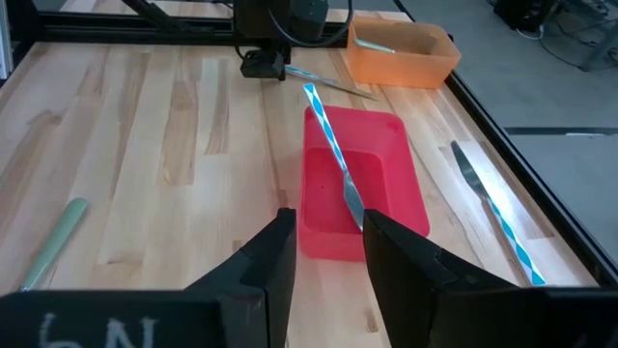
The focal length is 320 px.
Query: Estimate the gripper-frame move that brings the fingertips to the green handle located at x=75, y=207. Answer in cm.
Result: 25.7 centimetres left; 9.7 centimetres down; 20.1 centimetres forward
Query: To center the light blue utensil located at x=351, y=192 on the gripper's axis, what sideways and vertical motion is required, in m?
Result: 0.039 metres right; 0.094 metres down
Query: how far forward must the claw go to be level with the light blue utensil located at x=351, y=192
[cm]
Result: around 23.4 centimetres
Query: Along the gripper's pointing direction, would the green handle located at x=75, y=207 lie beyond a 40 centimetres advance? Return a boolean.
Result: false
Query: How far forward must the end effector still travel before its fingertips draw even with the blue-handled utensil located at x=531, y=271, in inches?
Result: around 7.3 inches
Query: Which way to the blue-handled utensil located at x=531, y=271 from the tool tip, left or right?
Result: right
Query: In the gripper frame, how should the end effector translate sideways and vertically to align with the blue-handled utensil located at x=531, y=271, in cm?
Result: 23.6 centimetres right; 16.7 centimetres down
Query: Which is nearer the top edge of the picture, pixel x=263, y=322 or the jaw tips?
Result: the jaw tips
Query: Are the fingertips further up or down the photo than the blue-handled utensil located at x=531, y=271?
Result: up
